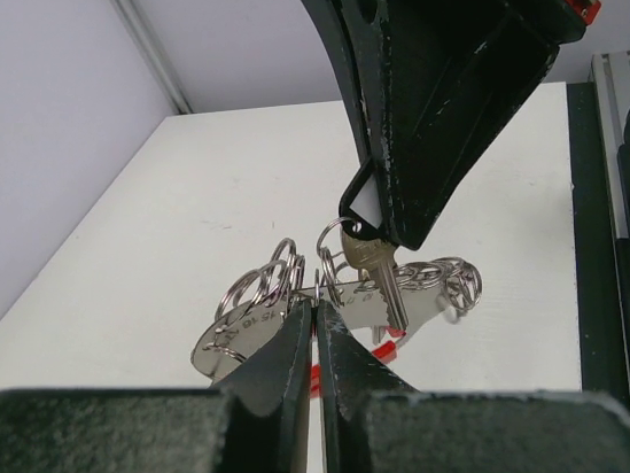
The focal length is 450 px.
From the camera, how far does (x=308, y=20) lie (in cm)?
73.1

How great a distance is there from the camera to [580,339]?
0.38 metres

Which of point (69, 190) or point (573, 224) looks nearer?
point (573, 224)

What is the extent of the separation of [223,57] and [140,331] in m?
0.53

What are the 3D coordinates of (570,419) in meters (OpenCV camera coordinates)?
(0.019, 0.013, 0.032)

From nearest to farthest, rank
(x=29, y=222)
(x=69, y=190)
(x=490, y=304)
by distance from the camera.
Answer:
(x=490, y=304) < (x=29, y=222) < (x=69, y=190)

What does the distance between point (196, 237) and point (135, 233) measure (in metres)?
0.11

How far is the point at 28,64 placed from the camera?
2.140 ft

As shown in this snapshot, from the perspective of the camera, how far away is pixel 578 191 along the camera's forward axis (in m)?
0.49

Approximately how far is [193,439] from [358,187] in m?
0.13

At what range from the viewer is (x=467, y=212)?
0.51 meters

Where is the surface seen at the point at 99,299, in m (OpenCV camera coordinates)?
(-0.281, 0.082, 0.583)

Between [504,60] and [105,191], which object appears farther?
[105,191]

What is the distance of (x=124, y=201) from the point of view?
726 millimetres

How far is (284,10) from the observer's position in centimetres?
73.2

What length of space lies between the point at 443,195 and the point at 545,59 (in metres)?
0.05

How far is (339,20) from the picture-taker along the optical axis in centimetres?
14.9

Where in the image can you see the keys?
(372, 272)
